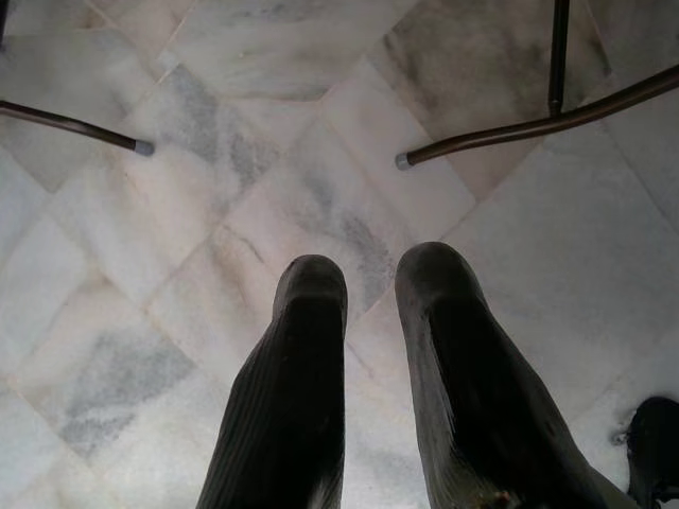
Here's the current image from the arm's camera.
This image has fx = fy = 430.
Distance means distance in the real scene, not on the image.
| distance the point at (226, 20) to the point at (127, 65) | 20.4 centimeters |
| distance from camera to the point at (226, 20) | 80.5 centimeters |
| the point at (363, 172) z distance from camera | 73.5 centimeters |
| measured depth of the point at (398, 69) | 74.3 centimeters |
